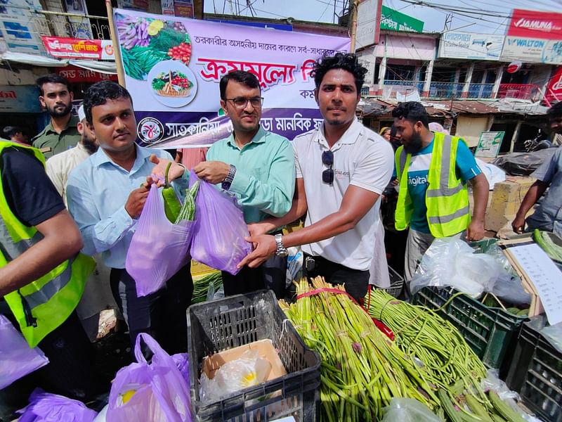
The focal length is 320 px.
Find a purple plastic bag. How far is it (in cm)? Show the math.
Location: (157, 246)
Edges: (147, 294), (160, 190)
Apparent size = sqrt((160 - 147)^2 + (294 - 190)^2) = 105 px
Real size ≈ 31.8 cm
Depth = focal length * real size / apparent size = 320 * 31.8 / 105 = 96.9 cm
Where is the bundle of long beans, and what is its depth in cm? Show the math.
Location: (427, 340)
Edges: (369, 292), (479, 381)
Apparent size = sqrt((479 - 369)^2 + (381 - 292)^2) = 141 px
Real size ≈ 52.8 cm
Depth = focal length * real size / apparent size = 320 * 52.8 / 141 = 119.8 cm
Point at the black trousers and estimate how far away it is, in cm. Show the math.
Location: (156, 308)
Edges: (109, 276), (187, 330)
Apparent size = sqrt((187 - 109)^2 + (330 - 276)^2) = 95 px
Real size ≈ 40.6 cm
Depth = focal length * real size / apparent size = 320 * 40.6 / 95 = 136.8 cm
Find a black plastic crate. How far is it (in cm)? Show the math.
Location: (476, 325)
Edges: (424, 287), (513, 349)
Apparent size = sqrt((513 - 424)^2 + (349 - 287)^2) = 108 px
Real size ≈ 41.4 cm
Depth = focal length * real size / apparent size = 320 * 41.4 / 108 = 122.7 cm
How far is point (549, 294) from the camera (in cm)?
111.8
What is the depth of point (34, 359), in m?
1.007
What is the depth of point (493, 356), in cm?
118.9
